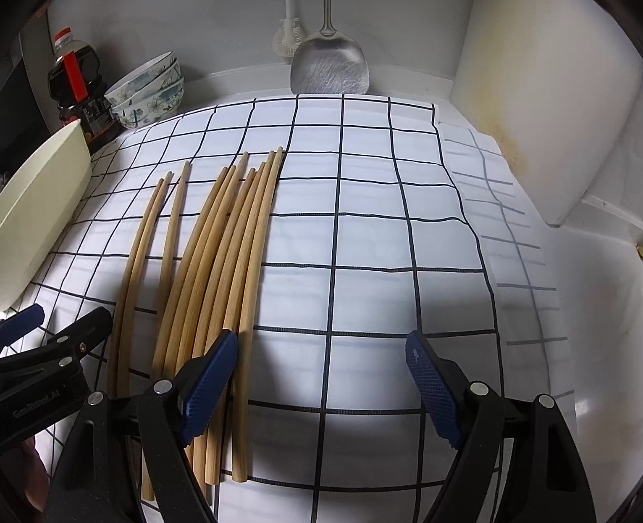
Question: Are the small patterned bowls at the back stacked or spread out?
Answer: Stacked together

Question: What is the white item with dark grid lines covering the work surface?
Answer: A checked cloth

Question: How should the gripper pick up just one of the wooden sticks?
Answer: Pinch one across its narrow width, clear of its neighbours

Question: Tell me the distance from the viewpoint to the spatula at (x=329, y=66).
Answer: I'd say 23.3 cm.

